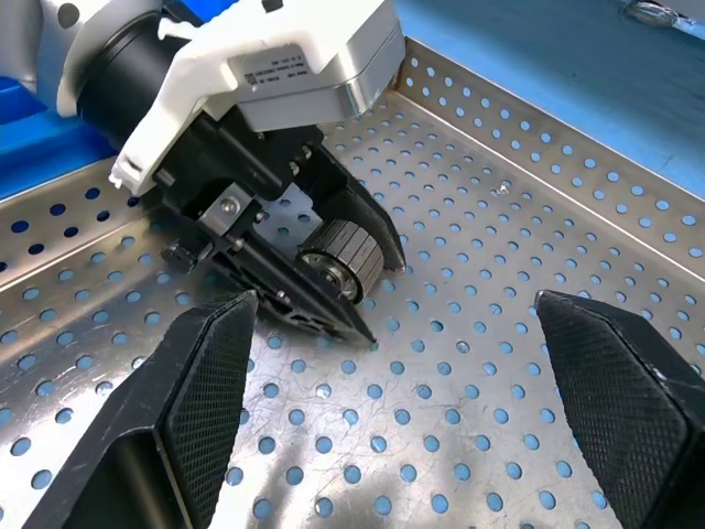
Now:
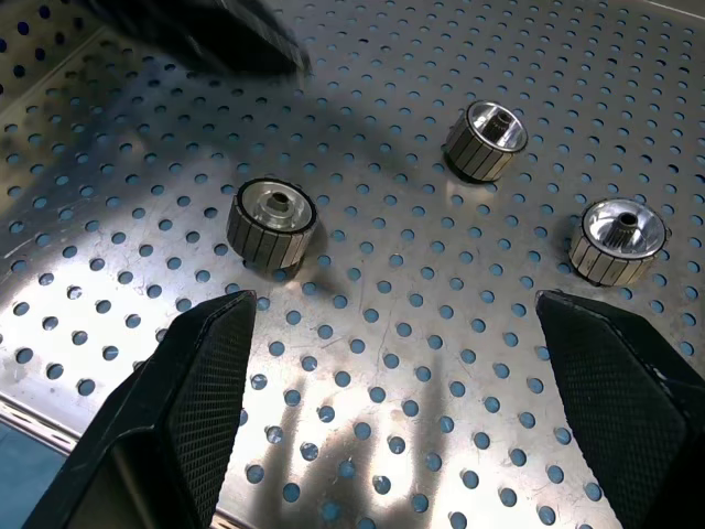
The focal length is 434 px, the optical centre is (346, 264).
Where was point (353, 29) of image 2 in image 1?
[435, 302]
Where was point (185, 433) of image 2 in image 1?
on the gripper
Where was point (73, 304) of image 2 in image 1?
out of view
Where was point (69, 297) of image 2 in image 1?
out of view
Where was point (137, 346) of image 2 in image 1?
out of view
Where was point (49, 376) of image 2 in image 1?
out of view
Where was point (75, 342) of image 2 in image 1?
out of view
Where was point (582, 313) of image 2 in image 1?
on the gripper
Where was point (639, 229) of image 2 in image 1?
out of view
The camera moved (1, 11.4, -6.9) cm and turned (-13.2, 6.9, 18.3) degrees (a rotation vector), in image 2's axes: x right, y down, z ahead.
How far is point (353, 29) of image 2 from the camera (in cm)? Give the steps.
Same point in image 1: (435, 302)
Lens distortion: small
Without the rotation = (435, 302) rotated by (13.2, -6.9, -18.3) degrees = (374, 182)
Shift in y = 182 − 29 = 153 px
Pixels from centre = 182 − 264 = -82 px
Depth = (focal length × move down − pixels from centre × move ahead) / shift = (434 × 11.4 − (-82) × (-6.9)) / 153 = (4947.6 − 565.8) / 153 = 4381.8 / 153 = 28.6 cm
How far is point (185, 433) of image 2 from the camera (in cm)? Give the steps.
Same point in image 1: it moves with the camera, so can't triangulate
Depth by eye ≈ 6.3 cm
